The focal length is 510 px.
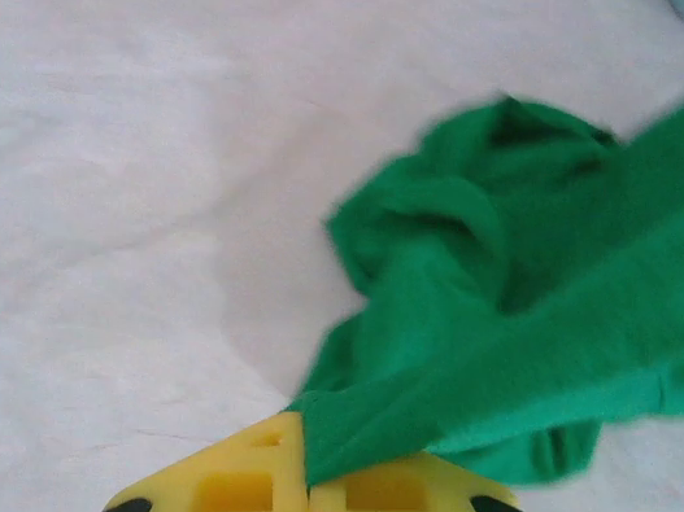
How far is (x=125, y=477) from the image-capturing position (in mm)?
271

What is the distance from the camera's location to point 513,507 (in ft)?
0.21

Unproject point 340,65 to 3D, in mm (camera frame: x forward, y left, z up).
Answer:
(405, 1, 152)

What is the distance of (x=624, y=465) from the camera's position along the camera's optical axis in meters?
0.30

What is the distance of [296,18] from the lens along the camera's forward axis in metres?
0.42

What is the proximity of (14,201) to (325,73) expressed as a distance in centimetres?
24.6

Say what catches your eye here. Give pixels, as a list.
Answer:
- t-shirt (521,327)

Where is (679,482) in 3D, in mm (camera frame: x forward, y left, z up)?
(305, -192, -130)

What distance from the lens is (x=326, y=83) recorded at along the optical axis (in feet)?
1.30

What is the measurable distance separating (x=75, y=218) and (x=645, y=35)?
486mm

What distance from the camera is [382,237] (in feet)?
1.04

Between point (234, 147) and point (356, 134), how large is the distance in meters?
0.09

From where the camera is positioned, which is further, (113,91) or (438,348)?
(113,91)

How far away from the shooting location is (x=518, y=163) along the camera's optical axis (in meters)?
0.34

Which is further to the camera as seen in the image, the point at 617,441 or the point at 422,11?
the point at 422,11

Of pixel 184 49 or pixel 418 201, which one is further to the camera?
pixel 184 49

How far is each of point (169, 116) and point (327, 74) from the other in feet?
0.42

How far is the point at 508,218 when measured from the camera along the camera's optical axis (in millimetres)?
322
